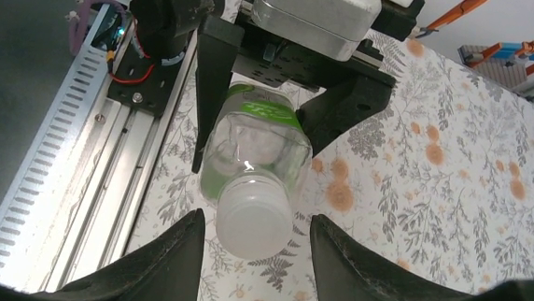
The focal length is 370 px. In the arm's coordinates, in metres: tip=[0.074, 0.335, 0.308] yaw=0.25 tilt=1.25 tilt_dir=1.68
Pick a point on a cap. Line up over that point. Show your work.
Cap: at (255, 222)
Spot straight below the gripper: (257, 221)
Offset right in the picture ≈ -0.004 m
Offset up in the picture ≈ -0.002 m
Picture right, in the arm's axes = (cos(yaw), sin(yaw)) = (cos(0.25), sin(0.25)) = (0.969, 0.247)
Picture up, in the arm's axes = (-sin(yaw), cos(yaw)) = (-0.247, 0.969)
Move = offset right * picture right + offset up * picture up = -0.004 * (0.969, 0.247) + (-0.002) * (-0.247, 0.969) = (-0.003, -0.003) m
Goal = tip + move = (0.074, 0.335) + (-0.003, -0.003) = (0.071, 0.332) m
Length of the move = sqrt((-0.003)^2 + (-0.003)^2) = 0.004 m
Lined up before moving (within 0.02 m)? 0.004 < 0.02, so yes
